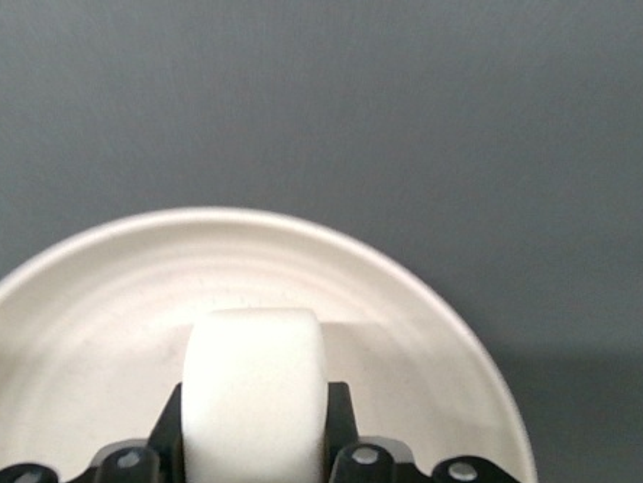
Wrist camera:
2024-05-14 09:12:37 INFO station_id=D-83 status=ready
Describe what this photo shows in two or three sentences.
A black gripper at the bottom of the view is around a smooth white block-like object with rounded edges. Behind it is a round, off-white plate or shallow dish, resting on a plain grey surface.
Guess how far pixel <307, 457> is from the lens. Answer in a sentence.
The depth is 5.0 inches.
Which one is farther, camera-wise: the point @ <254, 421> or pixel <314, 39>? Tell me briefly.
Pixel <314, 39>.
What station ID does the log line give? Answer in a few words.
D-83
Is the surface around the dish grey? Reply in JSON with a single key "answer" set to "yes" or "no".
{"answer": "yes"}
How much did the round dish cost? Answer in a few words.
Can't tell from the photo.
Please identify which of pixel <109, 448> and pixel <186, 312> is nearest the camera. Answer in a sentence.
That's pixel <109, 448>.
